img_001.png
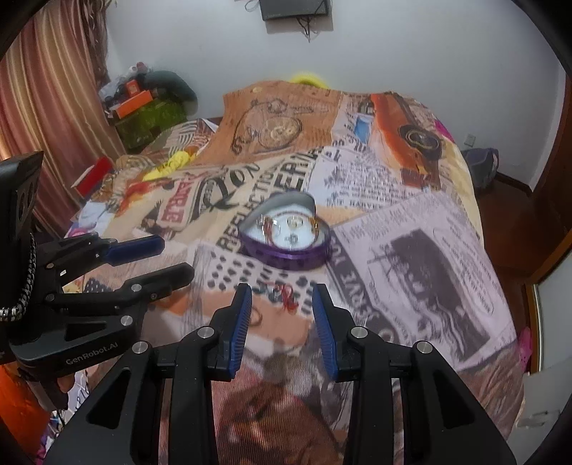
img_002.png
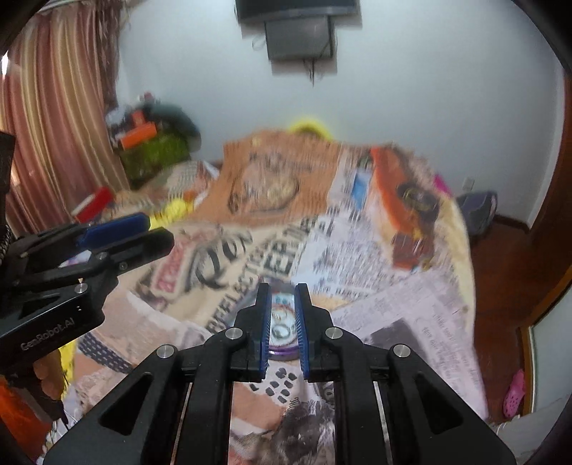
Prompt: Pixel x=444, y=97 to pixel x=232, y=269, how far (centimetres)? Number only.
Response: 147.6

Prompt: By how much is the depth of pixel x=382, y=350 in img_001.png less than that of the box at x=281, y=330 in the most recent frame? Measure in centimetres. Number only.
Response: 17.2

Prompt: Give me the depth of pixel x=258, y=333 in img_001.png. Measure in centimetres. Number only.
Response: 17.8

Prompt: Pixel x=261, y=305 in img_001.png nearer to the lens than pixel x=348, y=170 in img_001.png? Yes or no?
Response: yes

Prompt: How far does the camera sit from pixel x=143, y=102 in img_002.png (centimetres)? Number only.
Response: 120.5

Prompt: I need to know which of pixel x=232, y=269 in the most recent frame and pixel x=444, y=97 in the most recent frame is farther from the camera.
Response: pixel x=444, y=97 in the most recent frame

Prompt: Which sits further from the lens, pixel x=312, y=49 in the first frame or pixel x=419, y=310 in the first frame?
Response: pixel x=312, y=49 in the first frame

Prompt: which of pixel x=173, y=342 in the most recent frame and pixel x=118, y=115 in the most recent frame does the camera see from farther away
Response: pixel x=118, y=115 in the most recent frame

